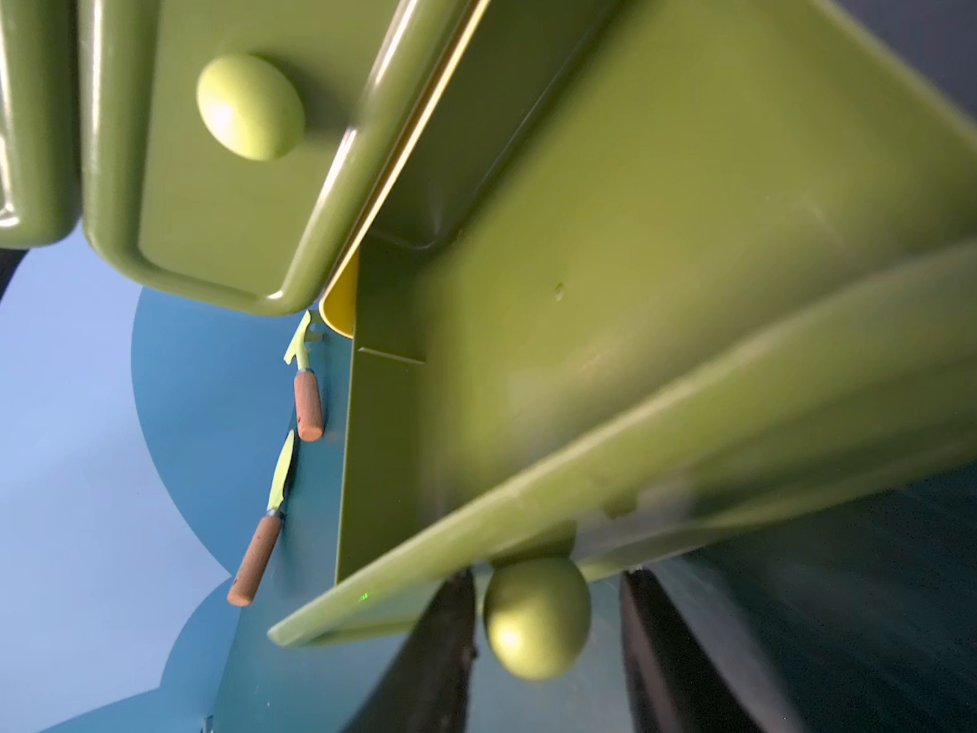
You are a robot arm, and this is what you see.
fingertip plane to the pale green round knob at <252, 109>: 5.7 centimetres
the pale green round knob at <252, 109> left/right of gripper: left
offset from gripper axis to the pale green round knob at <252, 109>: left 7.1 centimetres / up 9.3 centimetres
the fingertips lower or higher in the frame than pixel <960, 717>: higher
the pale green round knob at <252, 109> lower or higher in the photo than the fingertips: higher
